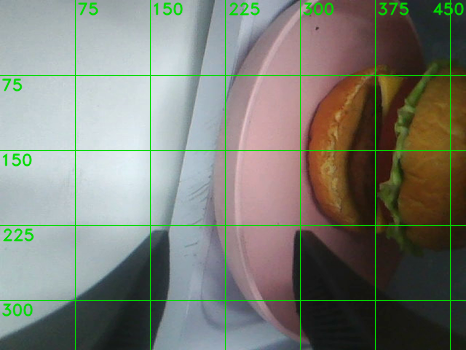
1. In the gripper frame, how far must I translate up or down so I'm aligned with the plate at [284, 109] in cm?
up 2.4 centimetres
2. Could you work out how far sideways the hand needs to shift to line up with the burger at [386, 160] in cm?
right 8.7 centimetres
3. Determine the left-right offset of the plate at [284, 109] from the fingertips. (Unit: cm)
right 3.2 centimetres
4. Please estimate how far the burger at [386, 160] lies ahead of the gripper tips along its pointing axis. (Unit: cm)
8.8 centimetres
